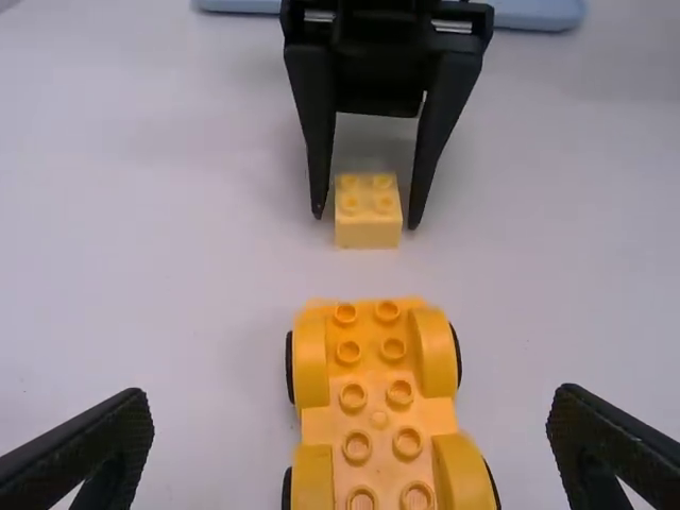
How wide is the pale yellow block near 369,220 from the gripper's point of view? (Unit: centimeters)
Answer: 3.2 cm
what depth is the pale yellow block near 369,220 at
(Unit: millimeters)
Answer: 198 mm
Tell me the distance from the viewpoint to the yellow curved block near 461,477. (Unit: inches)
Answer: 4.4 in
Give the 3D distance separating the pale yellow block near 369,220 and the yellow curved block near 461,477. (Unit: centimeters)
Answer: 11.8 cm
